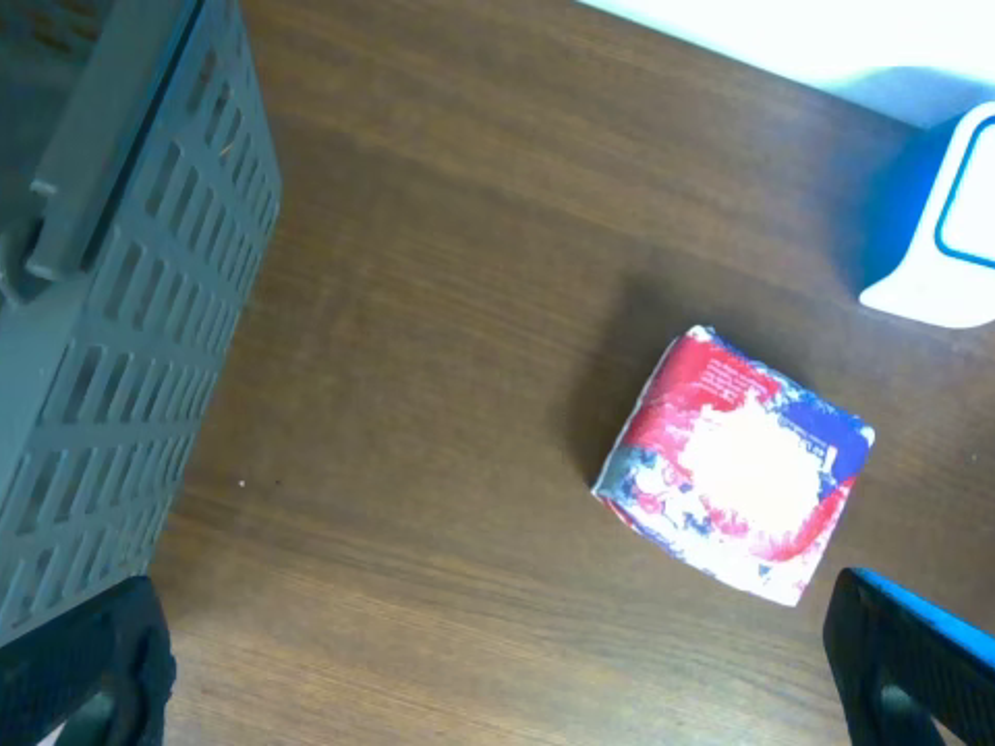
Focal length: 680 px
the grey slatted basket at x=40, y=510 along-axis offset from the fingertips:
9.8 cm
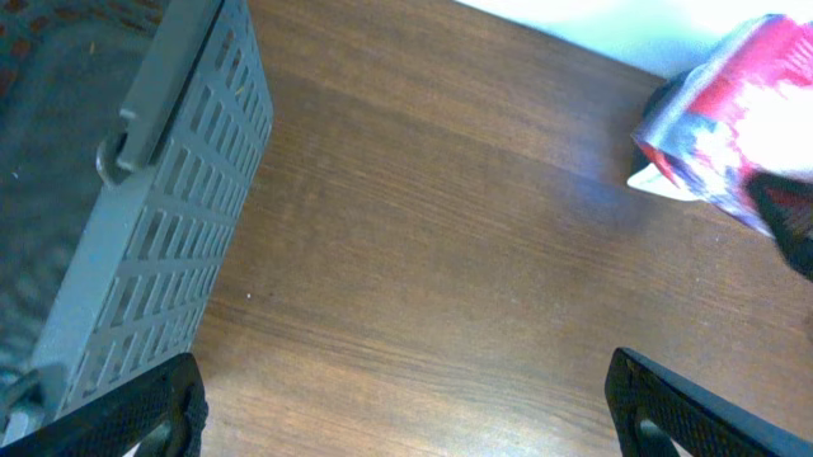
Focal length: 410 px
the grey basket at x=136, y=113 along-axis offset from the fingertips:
10.0 cm
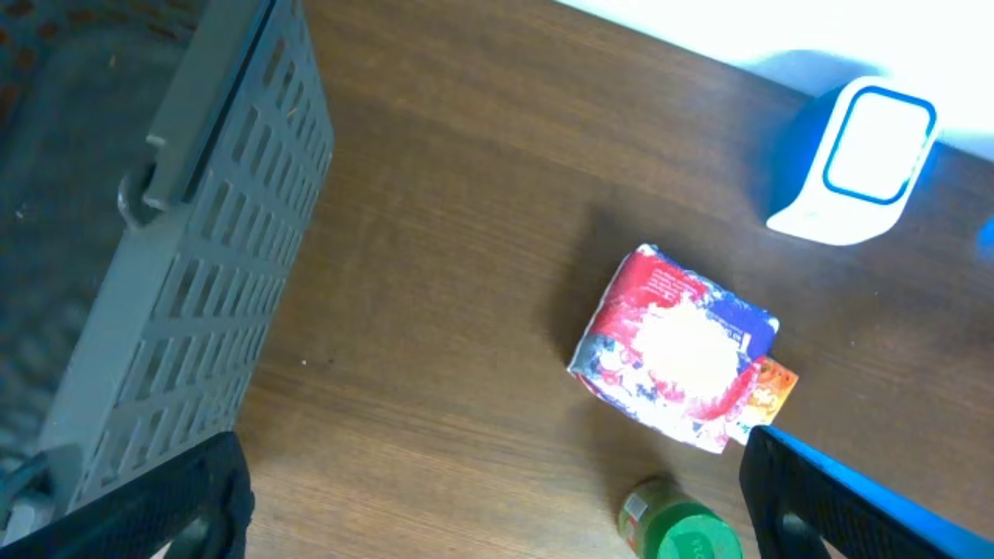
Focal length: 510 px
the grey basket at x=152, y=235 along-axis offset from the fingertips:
8.6 cm
